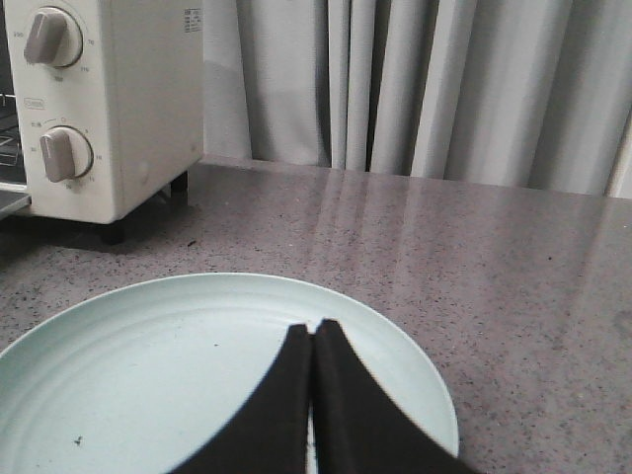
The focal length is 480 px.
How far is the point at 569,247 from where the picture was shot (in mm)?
469

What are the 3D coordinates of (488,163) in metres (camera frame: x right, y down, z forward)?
(0.236, -0.089, 0.681)

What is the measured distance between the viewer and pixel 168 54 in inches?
16.14

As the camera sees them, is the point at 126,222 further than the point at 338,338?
Yes

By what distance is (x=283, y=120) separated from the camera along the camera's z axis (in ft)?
2.283

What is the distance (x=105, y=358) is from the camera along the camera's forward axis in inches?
9.89

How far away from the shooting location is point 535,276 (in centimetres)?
40.3

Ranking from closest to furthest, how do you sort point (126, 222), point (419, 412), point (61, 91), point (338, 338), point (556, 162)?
1. point (338, 338)
2. point (419, 412)
3. point (61, 91)
4. point (126, 222)
5. point (556, 162)

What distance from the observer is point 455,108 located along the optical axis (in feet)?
2.172

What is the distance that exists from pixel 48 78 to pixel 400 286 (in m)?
0.283

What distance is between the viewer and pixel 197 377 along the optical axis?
9.80 inches

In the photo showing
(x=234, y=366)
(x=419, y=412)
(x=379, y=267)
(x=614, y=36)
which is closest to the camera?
(x=419, y=412)

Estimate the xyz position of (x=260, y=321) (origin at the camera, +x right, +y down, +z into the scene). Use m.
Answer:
(-0.036, 0.057, 0.293)

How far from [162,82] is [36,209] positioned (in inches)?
5.54

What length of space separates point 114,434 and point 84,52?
23.5 centimetres

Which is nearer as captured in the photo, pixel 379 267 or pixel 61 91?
pixel 61 91

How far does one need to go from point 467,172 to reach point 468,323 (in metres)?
0.417

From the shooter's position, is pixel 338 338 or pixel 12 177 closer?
pixel 338 338

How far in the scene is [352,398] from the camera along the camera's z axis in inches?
3.13

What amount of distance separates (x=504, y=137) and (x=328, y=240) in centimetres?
35.6

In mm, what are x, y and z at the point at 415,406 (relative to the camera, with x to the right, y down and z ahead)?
(44, 84, 227)

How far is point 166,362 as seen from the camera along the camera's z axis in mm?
257

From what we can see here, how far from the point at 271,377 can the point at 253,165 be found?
580 millimetres
